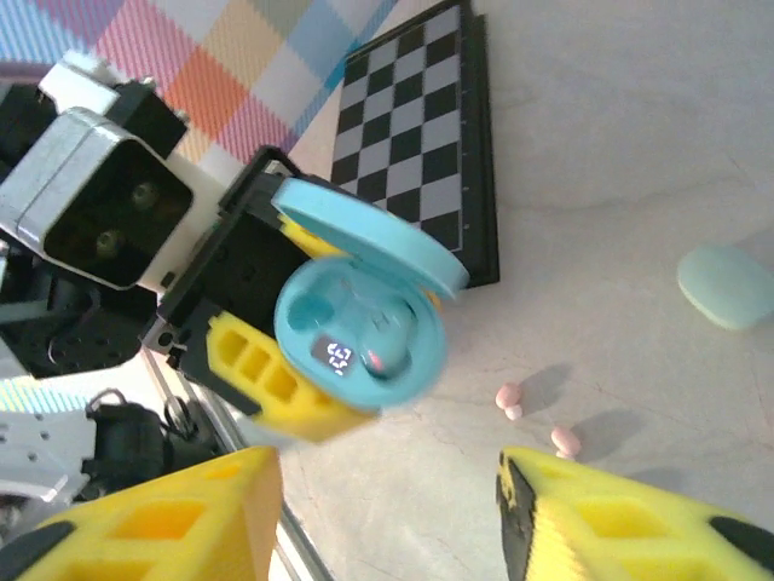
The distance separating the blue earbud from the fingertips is 45 mm.
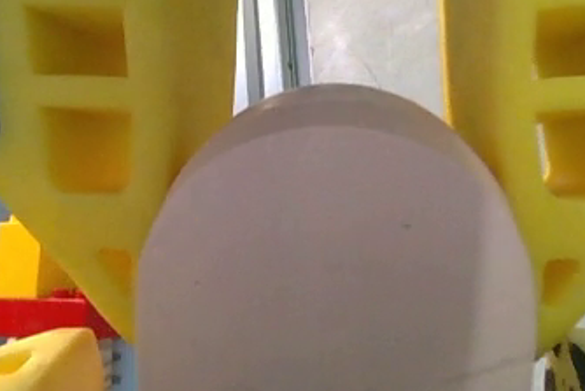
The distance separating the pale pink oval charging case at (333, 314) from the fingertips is 32 mm.
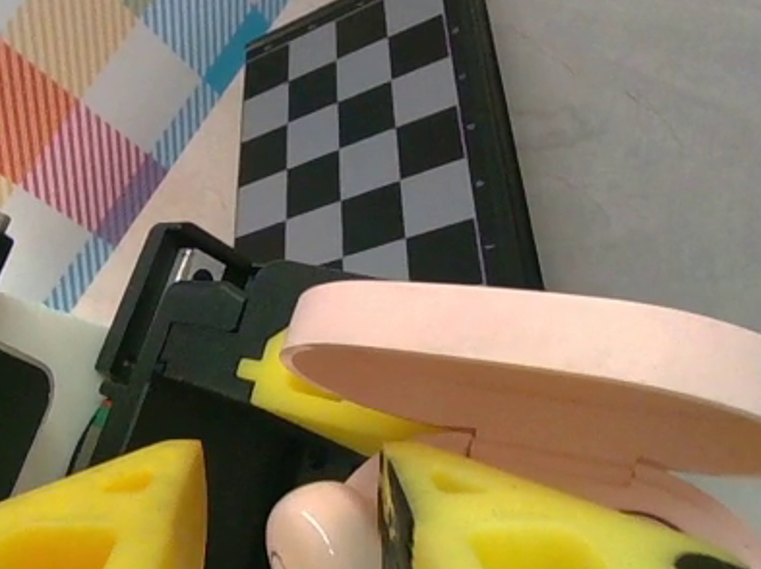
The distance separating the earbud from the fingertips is 19 mm.
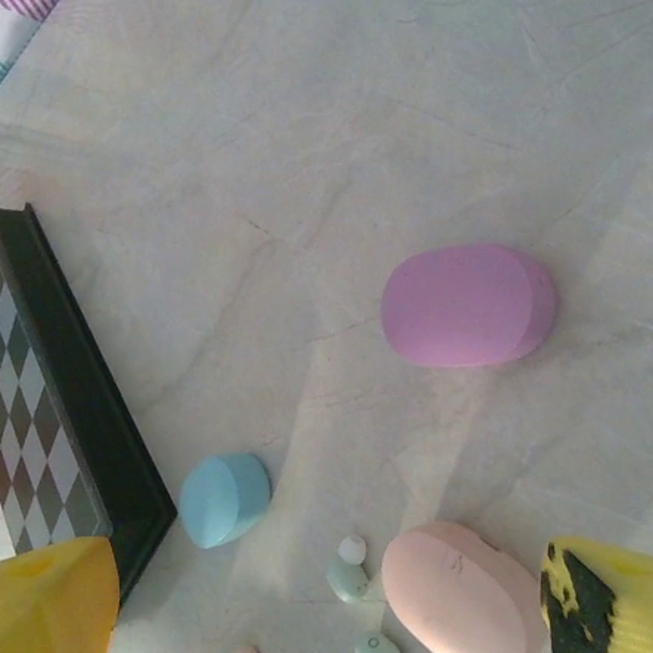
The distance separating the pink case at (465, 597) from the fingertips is 121 mm.
